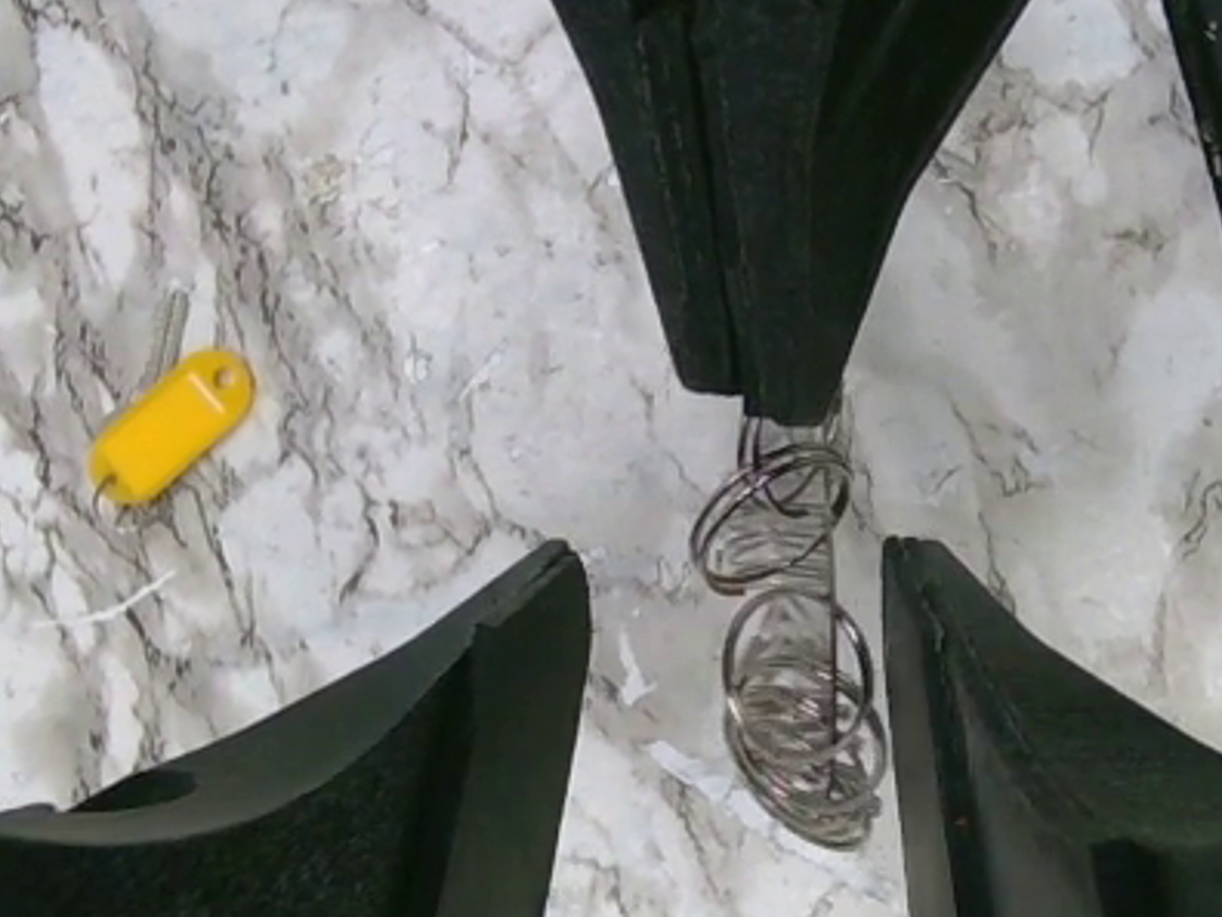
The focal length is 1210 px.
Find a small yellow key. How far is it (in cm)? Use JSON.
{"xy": [180, 418], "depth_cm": 31.3}
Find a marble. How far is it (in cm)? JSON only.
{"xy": [97, 84], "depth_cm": 32.8}
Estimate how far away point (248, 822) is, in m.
0.07
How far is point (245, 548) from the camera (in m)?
0.31
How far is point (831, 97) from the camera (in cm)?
11.3
